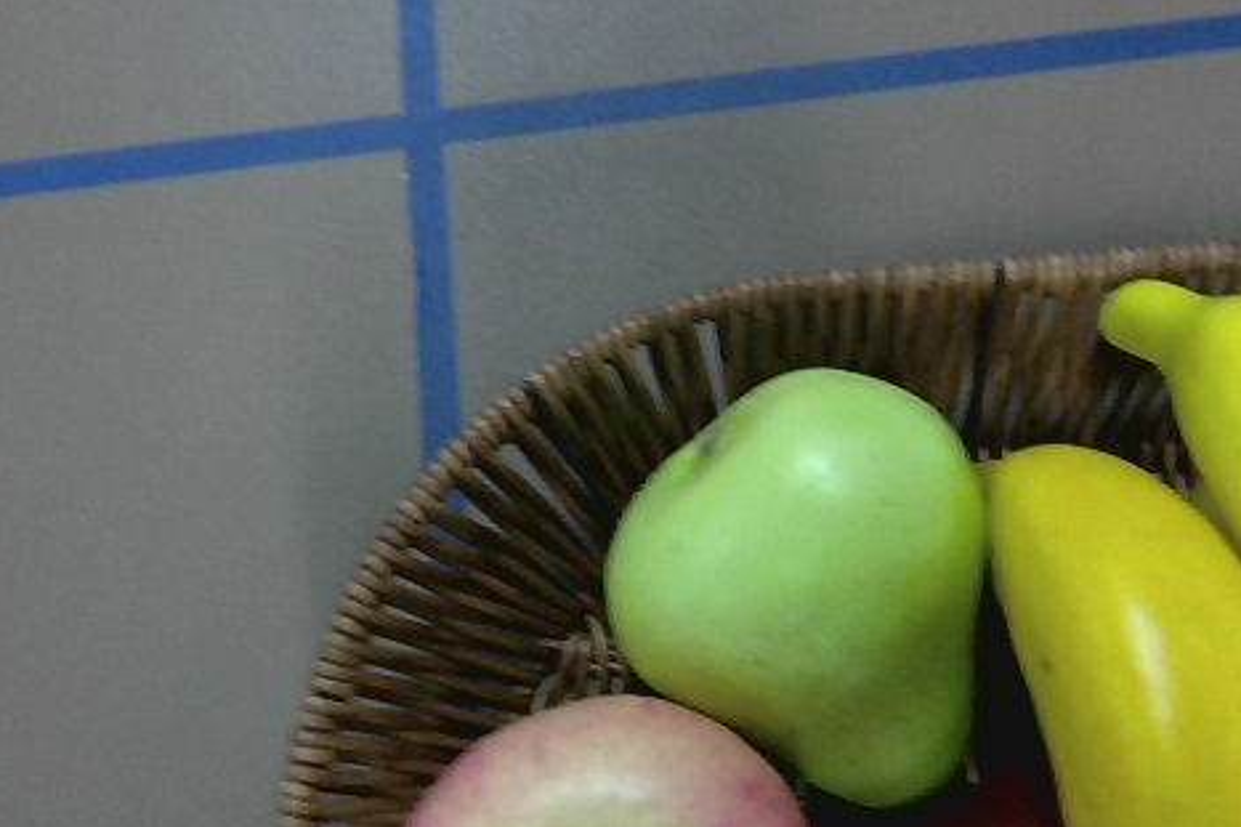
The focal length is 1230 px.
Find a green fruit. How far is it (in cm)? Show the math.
Location: (795, 573)
Edges: (738, 726), (930, 404)
Span in pixels = √((930 − 738)² + (726 − 404)²) = 375 px
Physical span ≈ 7.1 cm
Distance = focal length × physical span / span in pixels = 1230 × 7.1 / 375 = 23.3 cm
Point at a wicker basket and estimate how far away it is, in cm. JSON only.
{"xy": [469, 615], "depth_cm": 26.7}
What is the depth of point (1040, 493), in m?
0.218
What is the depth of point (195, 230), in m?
0.315
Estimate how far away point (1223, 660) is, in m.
0.187
